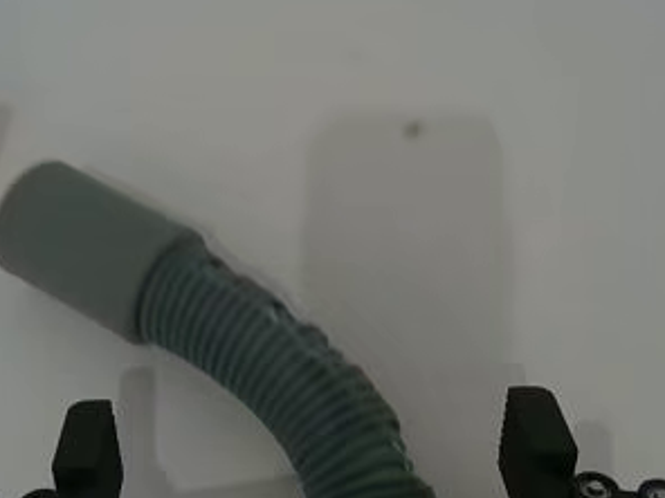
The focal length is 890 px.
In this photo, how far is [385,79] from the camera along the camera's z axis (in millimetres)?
213

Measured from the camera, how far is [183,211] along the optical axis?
0.200 metres

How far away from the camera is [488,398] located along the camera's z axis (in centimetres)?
17.7

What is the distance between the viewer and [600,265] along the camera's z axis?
0.189 metres

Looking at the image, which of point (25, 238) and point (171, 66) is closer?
point (25, 238)

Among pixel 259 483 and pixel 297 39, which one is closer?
pixel 259 483

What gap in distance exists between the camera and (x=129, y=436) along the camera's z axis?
17.7 centimetres

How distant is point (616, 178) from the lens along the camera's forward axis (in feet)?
0.650

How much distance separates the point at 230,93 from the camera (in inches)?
8.39

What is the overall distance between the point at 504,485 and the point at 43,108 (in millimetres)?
138

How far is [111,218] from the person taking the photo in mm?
173

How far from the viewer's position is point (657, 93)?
207 mm

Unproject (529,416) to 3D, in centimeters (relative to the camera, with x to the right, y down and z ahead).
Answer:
(3.7, 3.2, 16.8)

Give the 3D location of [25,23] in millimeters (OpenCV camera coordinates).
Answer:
(-79, -58, 227)

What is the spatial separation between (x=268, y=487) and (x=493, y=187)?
0.082 meters

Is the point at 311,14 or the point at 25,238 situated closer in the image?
the point at 25,238

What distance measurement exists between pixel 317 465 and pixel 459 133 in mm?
90

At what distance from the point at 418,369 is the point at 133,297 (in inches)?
2.33

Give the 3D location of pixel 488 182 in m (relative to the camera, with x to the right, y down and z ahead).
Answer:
(0.034, -0.014, 0.199)

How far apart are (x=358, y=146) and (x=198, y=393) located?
6.7 cm

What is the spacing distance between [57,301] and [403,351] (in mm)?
76
